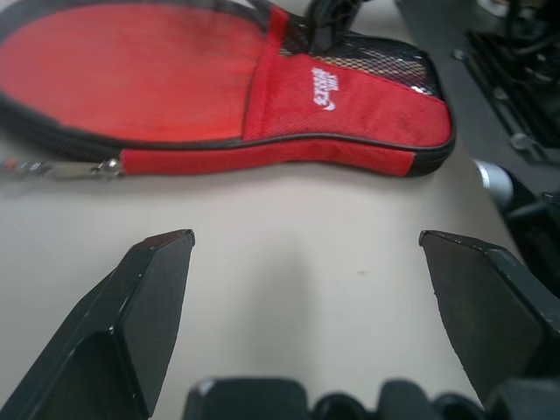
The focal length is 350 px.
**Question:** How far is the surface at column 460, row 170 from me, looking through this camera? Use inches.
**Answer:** 8.3 in

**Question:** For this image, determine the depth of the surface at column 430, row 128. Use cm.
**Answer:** 19.6 cm

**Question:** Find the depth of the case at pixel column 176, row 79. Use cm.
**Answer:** 20.0 cm

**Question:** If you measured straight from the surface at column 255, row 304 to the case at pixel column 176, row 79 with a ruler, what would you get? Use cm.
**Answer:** 13.8 cm

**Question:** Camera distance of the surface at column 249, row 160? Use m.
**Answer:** 0.177 m

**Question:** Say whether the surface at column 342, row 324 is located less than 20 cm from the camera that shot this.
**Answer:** Yep

